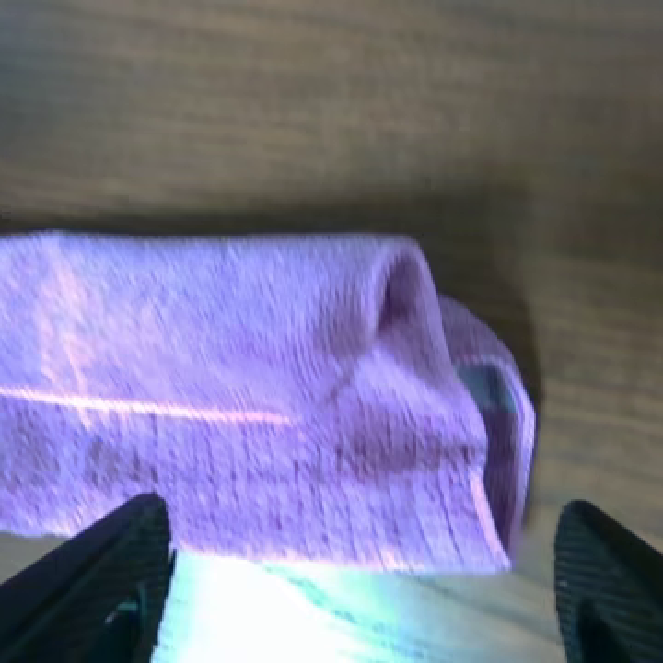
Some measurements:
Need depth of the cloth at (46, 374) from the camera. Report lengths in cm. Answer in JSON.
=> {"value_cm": 20.5}
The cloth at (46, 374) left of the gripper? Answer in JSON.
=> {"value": true}
